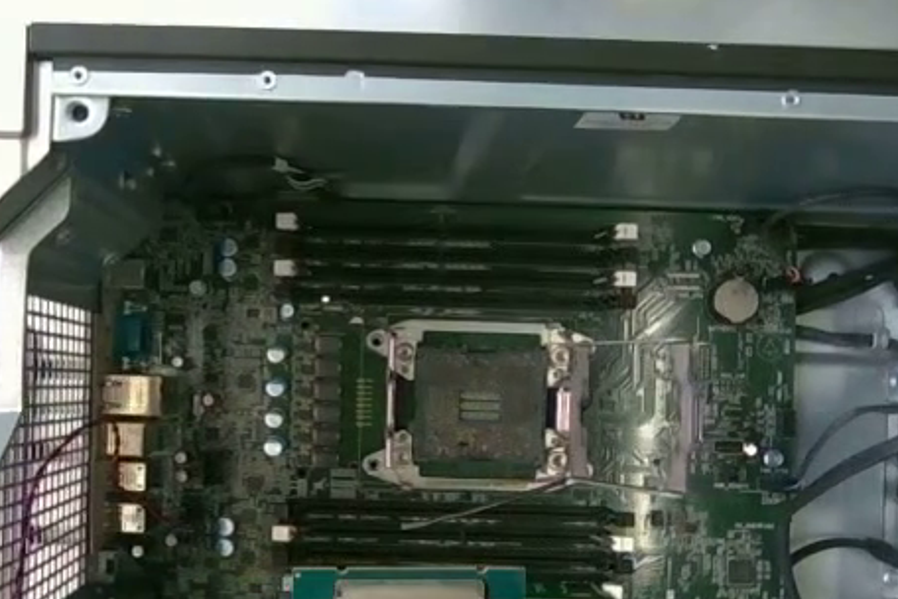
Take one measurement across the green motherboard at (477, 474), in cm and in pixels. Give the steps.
Actual size ≈ 29.9 cm
Edges: (112, 459), (779, 488)
Size in the image = sqrt((779 - 112)^2 + (488 - 459)^2) = 668 px
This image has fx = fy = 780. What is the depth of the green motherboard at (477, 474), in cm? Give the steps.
Depth = focal length * actual size / size in the image = 780 * 29.9 / 668 = 34.9 cm
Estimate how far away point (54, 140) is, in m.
0.207
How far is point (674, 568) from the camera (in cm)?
35.4
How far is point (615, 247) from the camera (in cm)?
34.3
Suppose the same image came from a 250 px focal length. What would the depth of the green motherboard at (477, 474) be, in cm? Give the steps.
Depth = focal length * actual size / size in the image = 250 * 29.9 / 668 = 11.2 cm
